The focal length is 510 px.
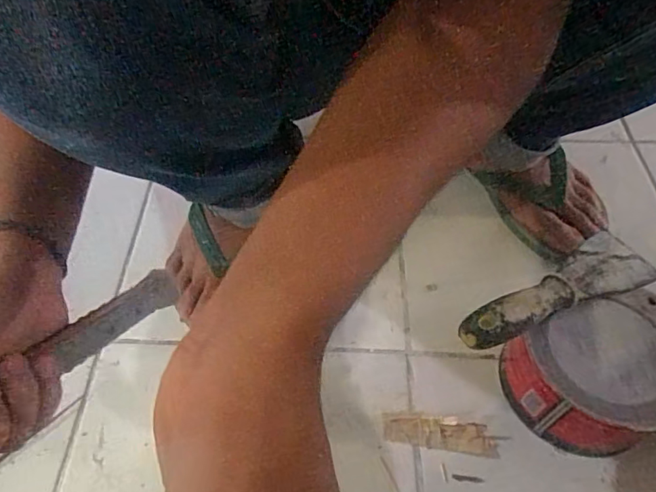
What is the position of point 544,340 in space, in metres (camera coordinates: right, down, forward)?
(0.172, 0.076, 0.426)

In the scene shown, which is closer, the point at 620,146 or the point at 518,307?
the point at 518,307

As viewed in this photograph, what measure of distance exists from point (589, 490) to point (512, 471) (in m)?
0.059

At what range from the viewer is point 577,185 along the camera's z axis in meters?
0.582

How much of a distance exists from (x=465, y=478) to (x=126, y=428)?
295mm

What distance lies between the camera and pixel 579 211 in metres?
0.567

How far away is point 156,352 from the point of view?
492 millimetres

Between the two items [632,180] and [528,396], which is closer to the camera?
[528,396]

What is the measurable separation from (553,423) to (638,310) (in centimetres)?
11.9

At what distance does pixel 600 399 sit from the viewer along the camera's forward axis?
40.2 cm

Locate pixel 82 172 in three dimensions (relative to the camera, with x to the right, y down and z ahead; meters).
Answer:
(-0.185, -0.055, 0.373)

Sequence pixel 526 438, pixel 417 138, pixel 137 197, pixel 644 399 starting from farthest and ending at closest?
pixel 137 197 → pixel 526 438 → pixel 644 399 → pixel 417 138

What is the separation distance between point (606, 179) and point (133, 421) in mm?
604

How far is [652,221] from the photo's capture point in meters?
0.618

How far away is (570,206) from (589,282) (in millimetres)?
140

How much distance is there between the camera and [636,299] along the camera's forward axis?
0.452m

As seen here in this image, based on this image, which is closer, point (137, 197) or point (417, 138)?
point (417, 138)

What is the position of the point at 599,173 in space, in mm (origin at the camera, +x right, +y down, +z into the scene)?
(333, -89, 662)

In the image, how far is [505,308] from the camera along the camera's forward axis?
0.407 m

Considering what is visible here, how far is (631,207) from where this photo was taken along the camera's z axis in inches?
25.01

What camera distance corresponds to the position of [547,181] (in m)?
0.565

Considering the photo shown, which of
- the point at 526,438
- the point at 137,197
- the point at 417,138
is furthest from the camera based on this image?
the point at 137,197

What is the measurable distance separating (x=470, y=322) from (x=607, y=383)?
0.375ft
